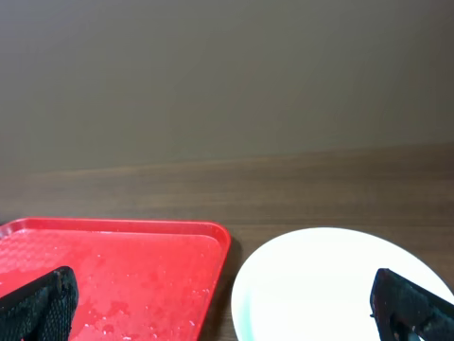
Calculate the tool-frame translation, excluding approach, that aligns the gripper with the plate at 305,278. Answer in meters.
To center the plate at 305,278 on the tool axis, the gripper moves 0.084 meters to the right and 0.163 meters down.
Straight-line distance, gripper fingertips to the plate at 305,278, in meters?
The distance separating the plate at 305,278 from the fingertips is 0.250 meters.
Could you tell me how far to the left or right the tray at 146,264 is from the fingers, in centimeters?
To be in line with the tray at 146,264, the fingertips should slide 10.0 centimeters to the left.
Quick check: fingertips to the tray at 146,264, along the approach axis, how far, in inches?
Along where the gripper points, the separation between its tips and the tray at 146,264 is 9.0 inches.
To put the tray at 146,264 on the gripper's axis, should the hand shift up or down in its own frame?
For pointing at the tray at 146,264, the required vertical shift in the end effector's frame is down.
